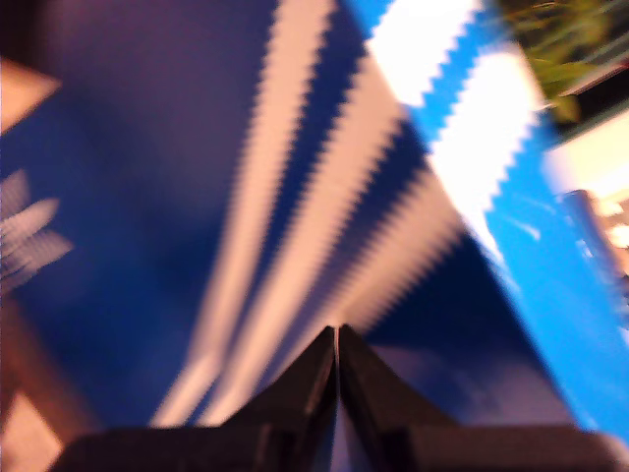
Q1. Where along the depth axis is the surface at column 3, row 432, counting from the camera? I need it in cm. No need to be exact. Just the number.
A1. 26

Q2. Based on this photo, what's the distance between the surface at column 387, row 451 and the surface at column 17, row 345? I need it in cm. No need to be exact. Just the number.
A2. 29

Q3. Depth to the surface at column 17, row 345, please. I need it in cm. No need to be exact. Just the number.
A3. 28

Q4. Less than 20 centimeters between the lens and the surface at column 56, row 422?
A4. no

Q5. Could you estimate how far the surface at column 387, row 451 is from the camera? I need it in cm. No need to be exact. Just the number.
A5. 7

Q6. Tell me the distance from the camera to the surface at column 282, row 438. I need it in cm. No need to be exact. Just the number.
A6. 6

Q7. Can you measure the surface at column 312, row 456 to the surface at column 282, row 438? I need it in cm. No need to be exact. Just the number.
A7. 3

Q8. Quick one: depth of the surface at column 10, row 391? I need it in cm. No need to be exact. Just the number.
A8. 27

